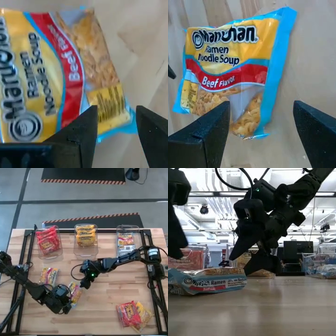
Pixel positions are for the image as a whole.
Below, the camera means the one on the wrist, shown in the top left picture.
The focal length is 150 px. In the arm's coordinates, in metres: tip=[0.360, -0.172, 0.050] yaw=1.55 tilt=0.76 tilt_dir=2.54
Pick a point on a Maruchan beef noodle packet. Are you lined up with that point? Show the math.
Maruchan beef noodle packet: pixel (46, 80)
Spot straight below the gripper: (104, 113)
Offset right in the picture ≈ -0.048 m
Offset up in the picture ≈ 0.024 m
Picture right, in the arm's axes = (cos(yaw), sin(yaw)) = (cos(1.55), sin(1.55)) = (0.021, 1.000)
Picture up, in the arm's axes = (-sin(yaw), cos(yaw)) = (-1.000, 0.021)
Move = offset right × picture right + offset up × picture up = -0.048 × (0.021, 1.000) + 0.024 × (-1.000, 0.021) = (-0.025, -0.047) m
Goal = tip + move = (0.360, -0.172) + (-0.025, -0.047) = (0.335, -0.219) m
Distance to move = √((-0.025)² + (-0.047)²) = 0.053 m
Lined up (within 0.02 m)? 0.053 ≥ 0.02, so no
